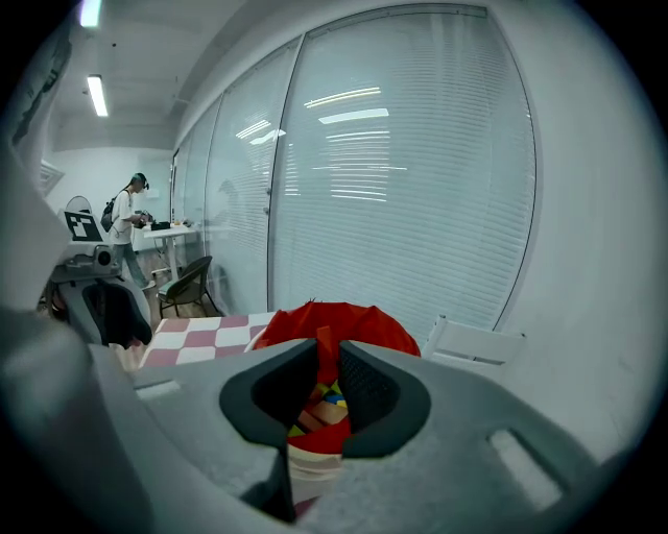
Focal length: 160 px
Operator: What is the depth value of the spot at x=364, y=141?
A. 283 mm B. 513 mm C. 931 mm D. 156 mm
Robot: B
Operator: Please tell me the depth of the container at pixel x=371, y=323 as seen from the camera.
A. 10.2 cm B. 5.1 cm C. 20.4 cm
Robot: C
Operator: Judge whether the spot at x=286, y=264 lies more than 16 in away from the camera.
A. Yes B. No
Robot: A
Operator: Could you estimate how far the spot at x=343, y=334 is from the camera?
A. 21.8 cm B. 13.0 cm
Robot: A
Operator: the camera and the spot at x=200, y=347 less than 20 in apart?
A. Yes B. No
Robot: A
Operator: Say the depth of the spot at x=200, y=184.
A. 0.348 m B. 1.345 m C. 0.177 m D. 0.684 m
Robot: B
